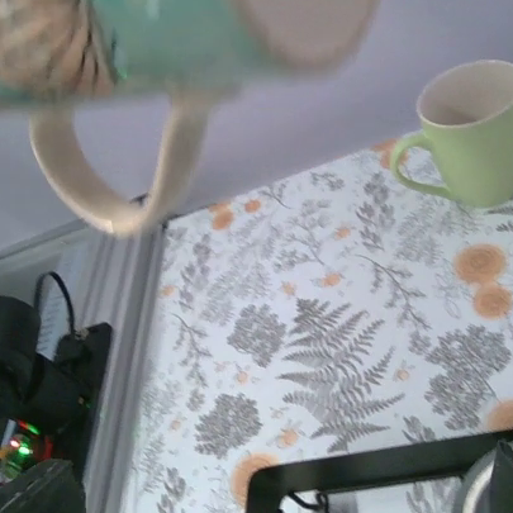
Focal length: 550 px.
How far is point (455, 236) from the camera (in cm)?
47.7
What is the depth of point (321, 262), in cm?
52.6
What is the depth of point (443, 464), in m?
0.318
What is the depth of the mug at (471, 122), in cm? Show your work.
Actual size ≈ 11.5 cm
Edge pixels: (448, 198), (490, 61)
Apparent size = sqrt((490 - 448)^2 + (198 - 61)^2) = 143 px
Depth = focal length * actual size / apparent size = 550 * 11.5 / 143 = 44.2 cm
